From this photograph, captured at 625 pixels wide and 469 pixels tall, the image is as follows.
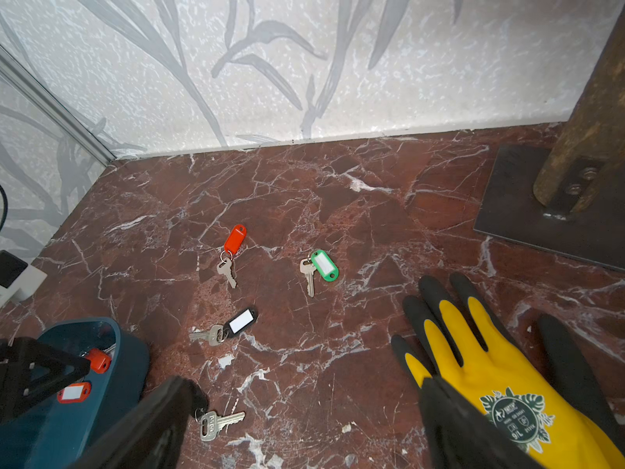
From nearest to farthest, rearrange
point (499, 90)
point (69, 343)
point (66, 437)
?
point (66, 437) < point (69, 343) < point (499, 90)

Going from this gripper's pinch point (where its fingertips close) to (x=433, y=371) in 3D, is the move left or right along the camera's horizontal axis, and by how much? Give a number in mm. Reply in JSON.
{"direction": "right", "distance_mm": 115}

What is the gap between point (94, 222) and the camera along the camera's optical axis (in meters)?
0.558

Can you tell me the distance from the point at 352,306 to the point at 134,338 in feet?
0.912

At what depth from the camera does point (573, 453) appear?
0.616 ft

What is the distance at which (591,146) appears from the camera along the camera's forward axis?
0.240m

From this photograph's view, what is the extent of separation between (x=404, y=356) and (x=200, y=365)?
0.804ft

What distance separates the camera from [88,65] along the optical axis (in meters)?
0.517

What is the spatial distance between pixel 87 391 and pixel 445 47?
655mm

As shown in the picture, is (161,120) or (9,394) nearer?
(9,394)

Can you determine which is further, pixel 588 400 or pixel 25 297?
pixel 25 297

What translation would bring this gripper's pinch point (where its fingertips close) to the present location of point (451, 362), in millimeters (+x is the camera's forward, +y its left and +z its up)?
(145, -127, -56)

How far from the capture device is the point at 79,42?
1.584ft

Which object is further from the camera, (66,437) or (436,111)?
(436,111)

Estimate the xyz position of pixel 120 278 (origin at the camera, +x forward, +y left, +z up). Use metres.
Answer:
(0.443, 0.333, -0.072)

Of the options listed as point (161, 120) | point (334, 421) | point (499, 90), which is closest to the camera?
point (334, 421)

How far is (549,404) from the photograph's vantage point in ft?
0.666

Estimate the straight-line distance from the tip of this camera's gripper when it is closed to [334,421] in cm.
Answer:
20.7

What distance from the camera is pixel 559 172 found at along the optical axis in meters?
0.274

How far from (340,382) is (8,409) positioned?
30.3 centimetres

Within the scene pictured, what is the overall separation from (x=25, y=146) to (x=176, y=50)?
44.6 cm

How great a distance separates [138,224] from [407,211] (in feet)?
1.637

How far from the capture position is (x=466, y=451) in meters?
0.072

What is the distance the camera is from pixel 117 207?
1.844 feet

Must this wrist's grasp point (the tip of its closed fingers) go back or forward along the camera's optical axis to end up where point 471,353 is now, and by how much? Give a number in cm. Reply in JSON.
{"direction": "forward", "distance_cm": 14.3}

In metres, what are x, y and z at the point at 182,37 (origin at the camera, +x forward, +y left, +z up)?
(0.438, 0.220, 0.309)

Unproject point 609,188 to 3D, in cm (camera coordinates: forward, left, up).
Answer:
(30.7, -33.2, 4.8)
